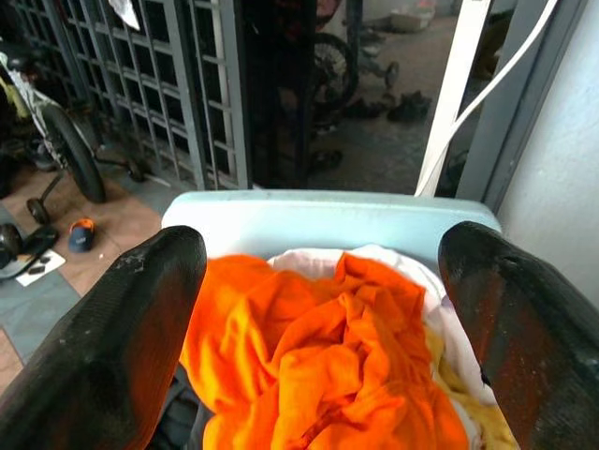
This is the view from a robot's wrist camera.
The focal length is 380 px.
d(the surface at (187, 126), the surface at (554, 336)) = 52 in
depth reading for the surface at (187, 126) = 50 in
direct distance the surface at (333, 409)–the surface at (445, 111) = 31 in
